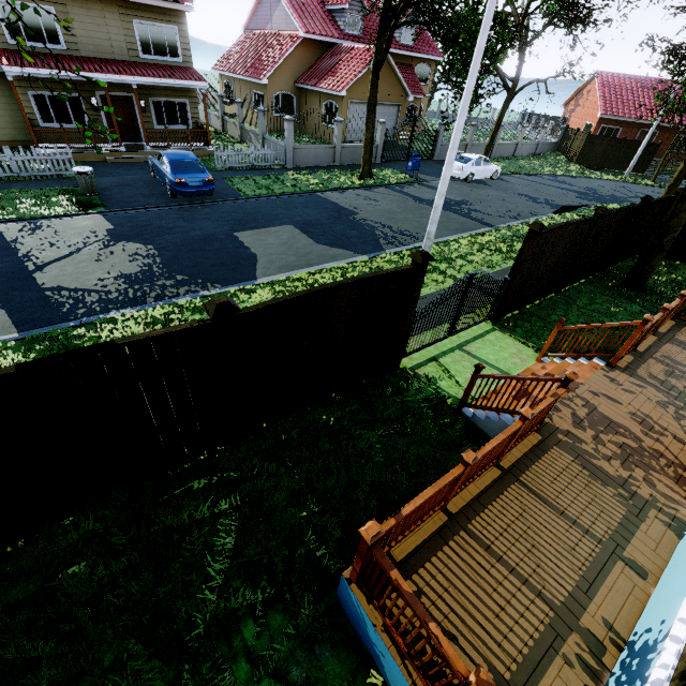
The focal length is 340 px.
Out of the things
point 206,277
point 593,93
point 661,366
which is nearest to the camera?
point 661,366

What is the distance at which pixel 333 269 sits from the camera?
10.7m

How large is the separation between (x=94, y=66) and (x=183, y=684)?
71.8 feet

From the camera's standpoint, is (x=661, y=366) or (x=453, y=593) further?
(x=661, y=366)

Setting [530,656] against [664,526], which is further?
[664,526]

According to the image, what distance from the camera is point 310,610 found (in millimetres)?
3742

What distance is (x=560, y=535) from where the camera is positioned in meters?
4.02

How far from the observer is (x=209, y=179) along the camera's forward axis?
1389 cm

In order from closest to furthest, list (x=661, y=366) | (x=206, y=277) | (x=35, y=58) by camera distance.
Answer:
(x=661, y=366), (x=206, y=277), (x=35, y=58)

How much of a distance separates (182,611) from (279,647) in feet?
3.55

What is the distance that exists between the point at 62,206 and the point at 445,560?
15.9 m

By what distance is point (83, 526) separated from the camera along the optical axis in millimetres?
4285

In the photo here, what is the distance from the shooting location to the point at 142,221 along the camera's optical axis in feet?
40.1

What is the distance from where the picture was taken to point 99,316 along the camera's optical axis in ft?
25.9

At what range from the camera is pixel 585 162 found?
1222 inches

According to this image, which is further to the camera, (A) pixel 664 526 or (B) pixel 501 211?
(B) pixel 501 211

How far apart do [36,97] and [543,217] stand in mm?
24891

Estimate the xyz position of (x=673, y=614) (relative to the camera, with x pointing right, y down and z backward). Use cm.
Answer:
(290, 239, -301)

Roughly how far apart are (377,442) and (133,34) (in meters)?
22.3

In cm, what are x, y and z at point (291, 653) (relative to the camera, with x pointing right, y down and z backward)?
(-54, 322, -356)

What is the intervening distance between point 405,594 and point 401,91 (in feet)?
105

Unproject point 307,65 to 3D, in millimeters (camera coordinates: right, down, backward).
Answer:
(-2812, -21697, -26859)

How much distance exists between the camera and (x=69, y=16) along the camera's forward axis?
49.2ft
